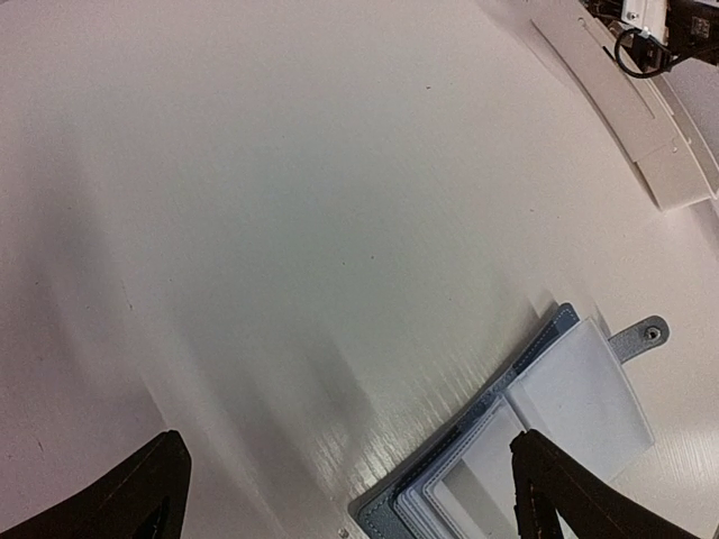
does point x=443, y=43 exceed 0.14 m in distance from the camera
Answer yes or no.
yes
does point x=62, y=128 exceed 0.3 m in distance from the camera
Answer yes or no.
no
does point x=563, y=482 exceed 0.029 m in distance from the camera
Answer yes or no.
yes
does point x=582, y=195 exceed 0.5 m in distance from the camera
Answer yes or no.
no
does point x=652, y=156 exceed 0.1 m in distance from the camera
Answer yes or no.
yes
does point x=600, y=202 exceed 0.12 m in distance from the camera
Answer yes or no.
yes
